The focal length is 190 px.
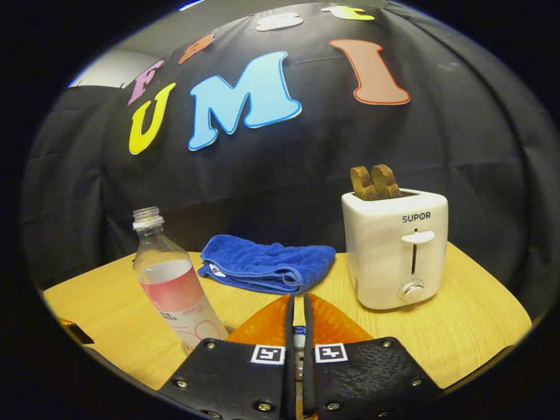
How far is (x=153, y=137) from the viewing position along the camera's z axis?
492 mm

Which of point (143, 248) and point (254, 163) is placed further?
point (254, 163)

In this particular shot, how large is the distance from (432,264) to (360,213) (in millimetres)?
114

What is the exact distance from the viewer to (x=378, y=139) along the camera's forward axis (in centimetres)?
34.9

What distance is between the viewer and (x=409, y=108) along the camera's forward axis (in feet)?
1.006

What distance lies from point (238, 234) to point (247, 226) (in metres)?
0.040

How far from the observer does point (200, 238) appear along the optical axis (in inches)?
21.11

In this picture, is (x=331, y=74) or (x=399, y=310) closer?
(x=399, y=310)

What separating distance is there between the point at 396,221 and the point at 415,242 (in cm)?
3.3

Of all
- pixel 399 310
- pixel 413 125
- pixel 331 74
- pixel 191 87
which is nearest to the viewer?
pixel 399 310

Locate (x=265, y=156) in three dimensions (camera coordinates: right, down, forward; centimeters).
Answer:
(-3.6, -14.3, 42.0)

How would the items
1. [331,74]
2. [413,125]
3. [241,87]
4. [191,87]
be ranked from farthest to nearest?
[191,87]
[241,87]
[331,74]
[413,125]

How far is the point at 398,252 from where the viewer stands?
16.0 centimetres

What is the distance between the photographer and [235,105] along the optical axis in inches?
16.25

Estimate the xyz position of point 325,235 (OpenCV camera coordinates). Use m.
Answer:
(0.107, 0.068, 0.424)

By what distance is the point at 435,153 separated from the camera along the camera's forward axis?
0.305 m

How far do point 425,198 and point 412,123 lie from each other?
11.97 inches

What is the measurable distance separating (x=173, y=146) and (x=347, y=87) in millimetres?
530

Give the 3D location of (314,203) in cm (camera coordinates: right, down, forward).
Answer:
(7.8, -1.7, 41.6)

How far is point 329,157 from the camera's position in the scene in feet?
1.268

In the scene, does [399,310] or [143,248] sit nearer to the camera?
[143,248]

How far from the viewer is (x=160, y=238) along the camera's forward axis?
0.127 metres

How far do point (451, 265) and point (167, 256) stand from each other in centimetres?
41.7
